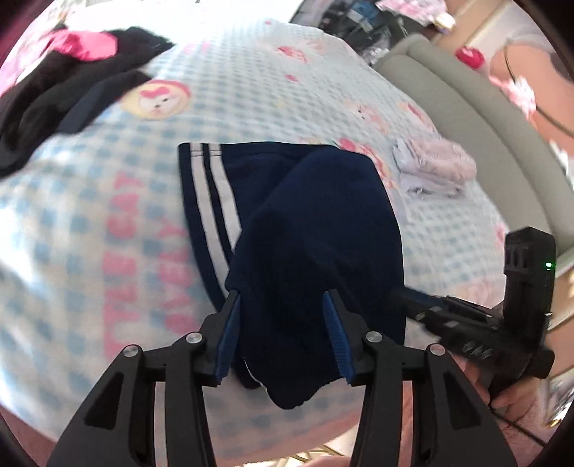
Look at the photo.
The camera is separated from point 312,141 by 31.1 cm.
Taking point 285,93 as the reference, point 285,47 is farther away by 23.6 cm.
The picture puts point 113,294 at a depth of 11.0 cm.
The z-distance from the camera to point 255,177 is 20.3 cm.
The vector from point 172,279 to point 255,177 has a length of 11.9 cm.
Of point 343,332 and point 172,279, the one nearer the lens is point 343,332.
Point 343,332 and point 285,93 sit about 42.9 cm from each other.
